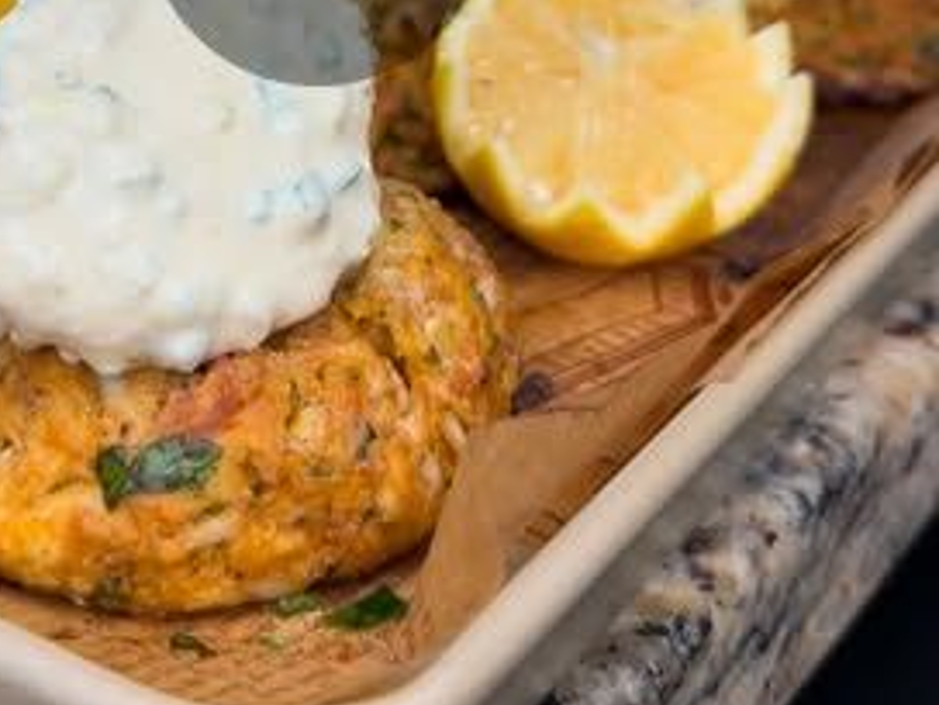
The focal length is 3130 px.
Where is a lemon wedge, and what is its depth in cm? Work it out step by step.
Location: (616, 105)
Edges: (436, 60), (799, 150)
Span in the image = √((799 − 436)² + (150 − 60)²) = 374 px
Real span ≈ 6.9 cm
Depth = focal length × real span / span in the image = 3130 × 6.9 / 374 = 57.7 cm
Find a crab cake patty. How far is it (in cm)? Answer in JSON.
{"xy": [177, 440], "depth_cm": 47.0}
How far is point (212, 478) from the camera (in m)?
0.467
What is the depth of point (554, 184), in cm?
56.2
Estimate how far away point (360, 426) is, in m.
0.475
